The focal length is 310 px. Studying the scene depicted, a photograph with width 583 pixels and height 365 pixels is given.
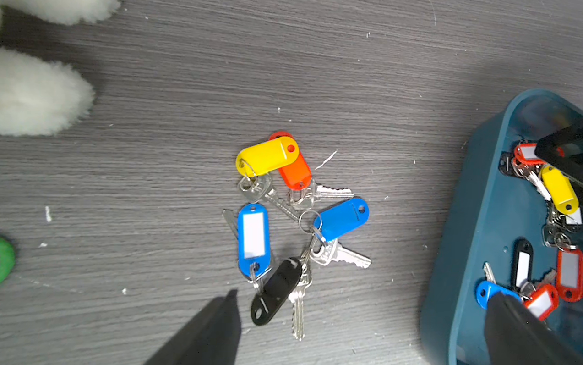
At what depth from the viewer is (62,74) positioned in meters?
0.223

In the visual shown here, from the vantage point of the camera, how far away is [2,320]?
23.4 cm

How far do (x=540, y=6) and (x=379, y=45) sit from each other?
9.58 inches

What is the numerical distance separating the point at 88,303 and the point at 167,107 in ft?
0.429

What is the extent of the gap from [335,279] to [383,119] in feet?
0.446

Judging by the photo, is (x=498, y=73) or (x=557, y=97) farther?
(x=498, y=73)

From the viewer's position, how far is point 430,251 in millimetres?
264

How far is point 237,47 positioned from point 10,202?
0.581ft

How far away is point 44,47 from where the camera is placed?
0.821 feet

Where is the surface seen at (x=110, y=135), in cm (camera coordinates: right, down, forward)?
(-12.6, -3.3, 24.9)

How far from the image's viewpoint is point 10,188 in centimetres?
24.1

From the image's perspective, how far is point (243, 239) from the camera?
24.7cm

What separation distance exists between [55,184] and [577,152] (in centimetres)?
38.6

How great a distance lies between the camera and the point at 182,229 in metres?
0.248

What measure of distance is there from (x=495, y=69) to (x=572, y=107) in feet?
0.313

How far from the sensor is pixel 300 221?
0.837 feet

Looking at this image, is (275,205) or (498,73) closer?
(275,205)

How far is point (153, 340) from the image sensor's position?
0.240m

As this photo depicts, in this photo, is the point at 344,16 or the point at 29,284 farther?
the point at 344,16

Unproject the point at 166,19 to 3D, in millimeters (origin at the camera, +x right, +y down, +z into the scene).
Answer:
(-99, -125, 262)

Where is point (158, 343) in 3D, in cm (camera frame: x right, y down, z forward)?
(-8.3, 9.7, 24.0)
